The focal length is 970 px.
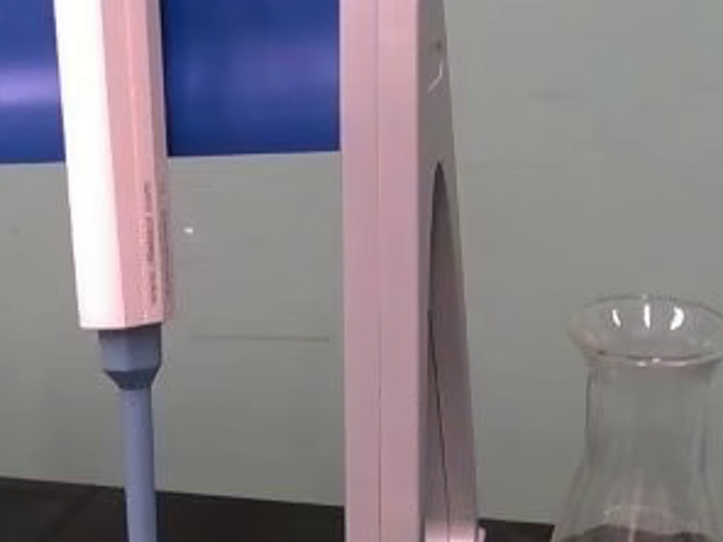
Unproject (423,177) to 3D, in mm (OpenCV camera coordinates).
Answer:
(16, -25, 264)

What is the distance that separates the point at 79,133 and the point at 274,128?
0.05 m

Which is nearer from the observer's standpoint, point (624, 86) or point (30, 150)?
point (30, 150)

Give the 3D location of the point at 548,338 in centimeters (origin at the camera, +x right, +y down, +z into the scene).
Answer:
(12.5, 4.7, 66.9)

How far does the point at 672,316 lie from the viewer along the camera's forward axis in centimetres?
28.0

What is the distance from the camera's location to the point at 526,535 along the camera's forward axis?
43.0cm

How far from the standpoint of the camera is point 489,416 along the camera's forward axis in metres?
0.70

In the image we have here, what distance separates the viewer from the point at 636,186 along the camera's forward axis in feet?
2.04

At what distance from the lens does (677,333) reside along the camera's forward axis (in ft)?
0.89

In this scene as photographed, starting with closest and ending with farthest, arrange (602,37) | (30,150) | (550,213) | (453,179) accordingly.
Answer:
(30,150), (453,179), (602,37), (550,213)

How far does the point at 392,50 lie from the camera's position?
0.833 feet

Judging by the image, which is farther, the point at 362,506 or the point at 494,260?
the point at 494,260

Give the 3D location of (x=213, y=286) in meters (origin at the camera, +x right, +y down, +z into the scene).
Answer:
(-0.114, 0.013, 0.735)

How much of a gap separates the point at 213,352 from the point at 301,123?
50.8cm

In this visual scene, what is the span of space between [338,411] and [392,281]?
1.620 feet

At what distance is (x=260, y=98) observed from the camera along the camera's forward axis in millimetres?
269

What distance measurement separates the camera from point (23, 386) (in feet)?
2.70

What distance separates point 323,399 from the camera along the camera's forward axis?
0.74m

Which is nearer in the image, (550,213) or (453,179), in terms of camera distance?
(453,179)

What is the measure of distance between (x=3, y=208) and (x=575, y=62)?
0.45m

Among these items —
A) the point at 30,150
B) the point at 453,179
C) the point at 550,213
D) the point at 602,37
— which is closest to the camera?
the point at 30,150

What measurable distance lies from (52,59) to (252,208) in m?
0.42

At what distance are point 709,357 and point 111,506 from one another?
0.32m
